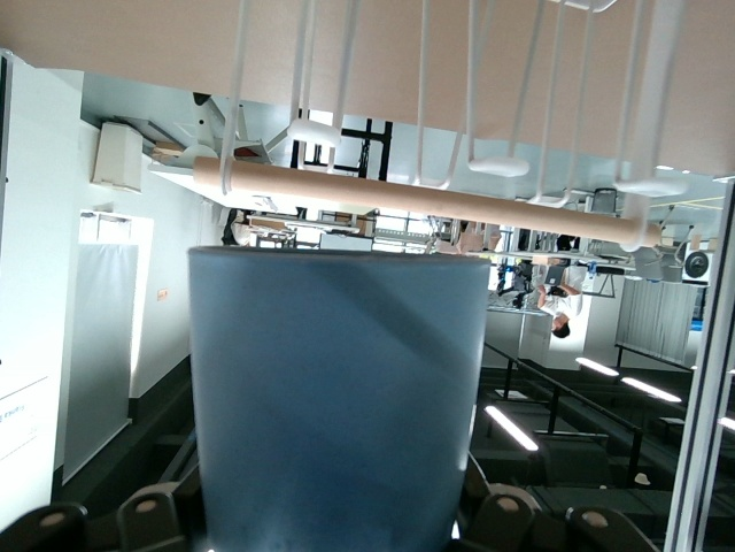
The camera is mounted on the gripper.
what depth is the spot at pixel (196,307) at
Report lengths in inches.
approximately 3.9 in
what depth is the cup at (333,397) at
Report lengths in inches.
approximately 3.6 in
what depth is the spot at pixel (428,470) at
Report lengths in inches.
approximately 4.0 in
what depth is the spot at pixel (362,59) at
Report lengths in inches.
approximately 17.6 in
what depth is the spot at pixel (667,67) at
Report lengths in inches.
approximately 8.9 in
